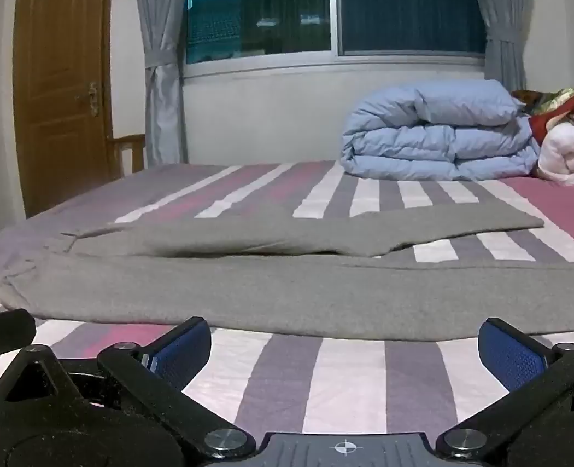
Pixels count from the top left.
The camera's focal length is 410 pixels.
### Tell me the distance from the viewpoint to pixel (148, 143).
1.971 m

### Pixel (391, 53) or pixel (543, 248): which one is nearer the camera?
pixel (543, 248)

### In terms of distance from the camera, does pixel (446, 177) exceed pixel (186, 284)? (Y/N)
Y

### please estimate depth for pixel (517, 39)
1.550 m

### Compute the depth of pixel (412, 149) in camera coordinates.
1.025 m

### Taking depth into account, what's the distance between pixel (517, 39) and pixel (543, 248)?
1.589 m

